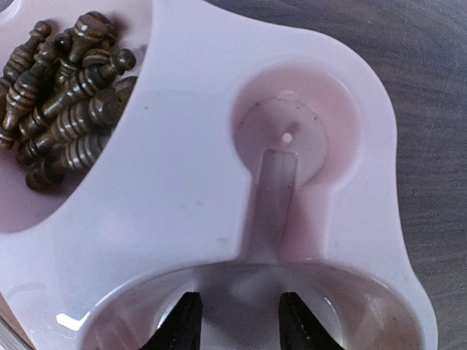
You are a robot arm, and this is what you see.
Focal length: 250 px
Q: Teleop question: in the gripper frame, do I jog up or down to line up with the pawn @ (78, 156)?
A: up
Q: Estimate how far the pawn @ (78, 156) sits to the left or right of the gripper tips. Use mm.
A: left: 69 millimetres
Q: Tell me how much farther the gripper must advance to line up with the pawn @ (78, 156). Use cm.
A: 2.3 centimetres
